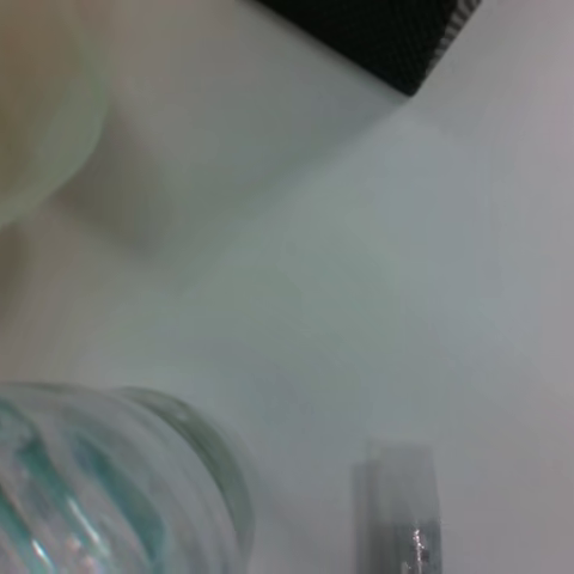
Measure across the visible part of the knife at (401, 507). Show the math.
Physical size ~ 2.2 cm
Edges: (354, 509), (439, 507)
Apparent size = sqrt((439 - 354)**2 + (509 - 507)**2) = 85 px
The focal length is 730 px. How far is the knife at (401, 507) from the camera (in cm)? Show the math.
Depth = focal length * physical size / apparent size = 730 * 2.2 / 85 = 18.9 cm
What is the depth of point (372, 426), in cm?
19.6
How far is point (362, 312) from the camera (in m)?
0.20
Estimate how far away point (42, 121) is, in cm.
21.1
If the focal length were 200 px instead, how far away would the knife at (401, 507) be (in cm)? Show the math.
Depth = focal length * physical size / apparent size = 200 * 2.2 / 85 = 5.2 cm
